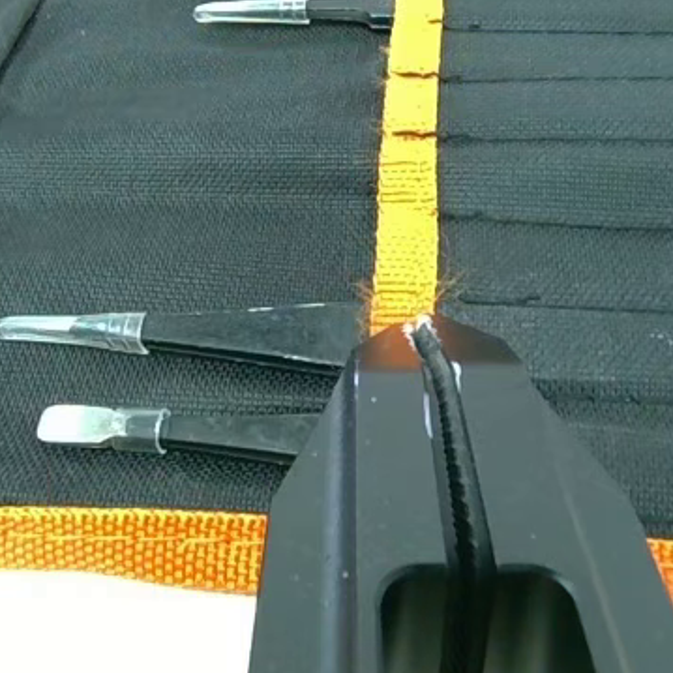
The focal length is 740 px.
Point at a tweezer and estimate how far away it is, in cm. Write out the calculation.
Pixel: (349, 8)
Opposite edges: (195, 11), (394, 11)
Span in the image = 394 - 195 = 199 px
True span ~ 4.4 cm
Distance = focal length * true span / span in the image = 740 * 4.4 / 199 = 16.4 cm
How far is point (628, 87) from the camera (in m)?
0.14
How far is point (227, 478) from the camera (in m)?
0.10
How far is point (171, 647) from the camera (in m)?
0.09
